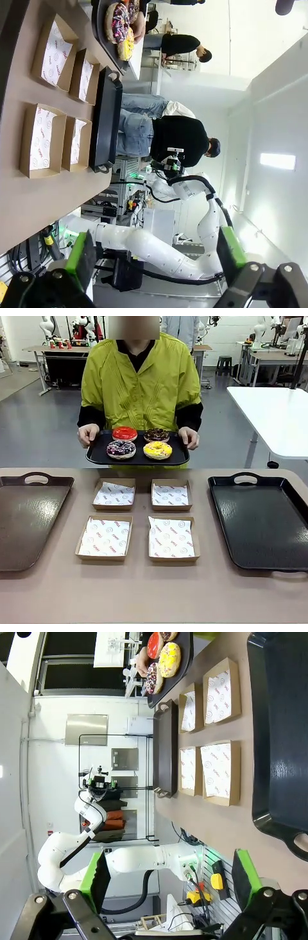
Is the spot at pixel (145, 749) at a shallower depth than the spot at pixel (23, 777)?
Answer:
no
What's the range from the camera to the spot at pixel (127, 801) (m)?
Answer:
4.33 m
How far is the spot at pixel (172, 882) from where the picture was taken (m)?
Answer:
3.59 m
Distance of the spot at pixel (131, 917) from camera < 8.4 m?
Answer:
yes
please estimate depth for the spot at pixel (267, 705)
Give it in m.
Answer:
0.38 m
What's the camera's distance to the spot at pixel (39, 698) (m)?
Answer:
3.77 m
